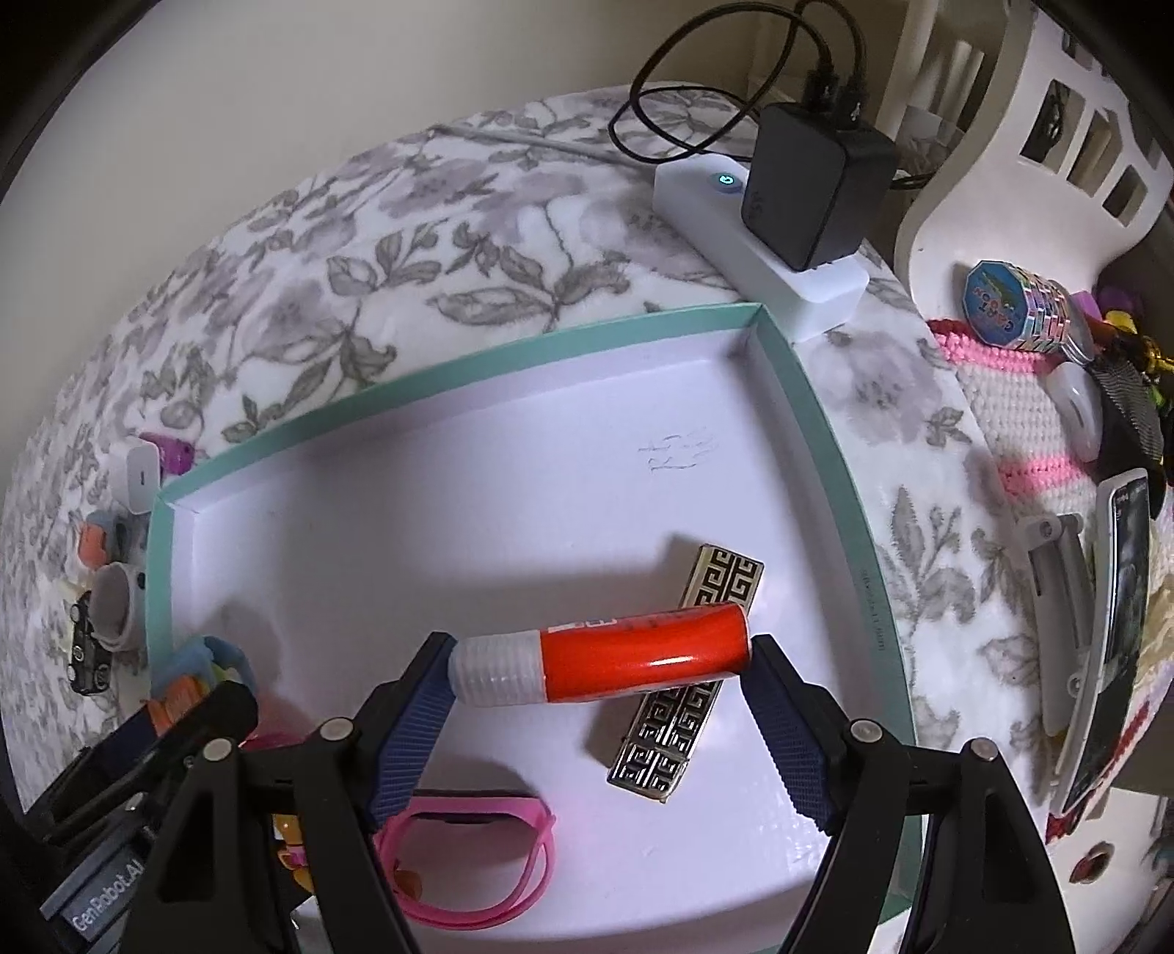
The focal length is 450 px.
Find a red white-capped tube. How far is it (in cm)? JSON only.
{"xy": [698, 643], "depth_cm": 10.3}
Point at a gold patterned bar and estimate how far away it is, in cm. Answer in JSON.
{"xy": [666, 726], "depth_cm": 12.1}
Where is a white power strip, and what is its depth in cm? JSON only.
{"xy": [698, 190], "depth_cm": 17.1}
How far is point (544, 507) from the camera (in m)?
0.158
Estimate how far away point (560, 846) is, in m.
0.125
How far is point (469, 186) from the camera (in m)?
0.220
